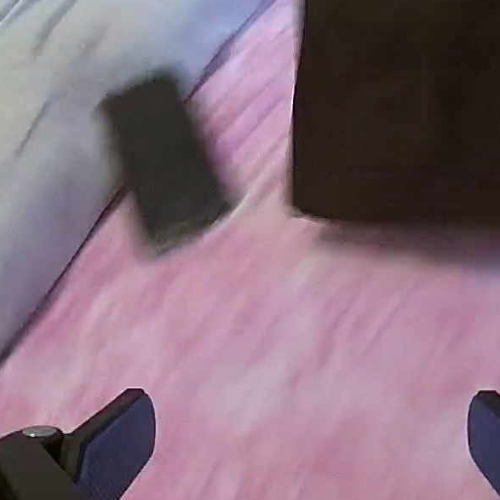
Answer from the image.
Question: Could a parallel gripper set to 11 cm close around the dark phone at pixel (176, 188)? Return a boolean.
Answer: true

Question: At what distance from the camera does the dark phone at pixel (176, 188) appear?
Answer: Approximately 45.5 cm.

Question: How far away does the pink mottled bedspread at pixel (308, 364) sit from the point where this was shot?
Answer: Roughly 34.0 cm.

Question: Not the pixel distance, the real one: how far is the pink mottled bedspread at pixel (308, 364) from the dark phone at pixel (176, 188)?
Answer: I'd say 18.8 cm.

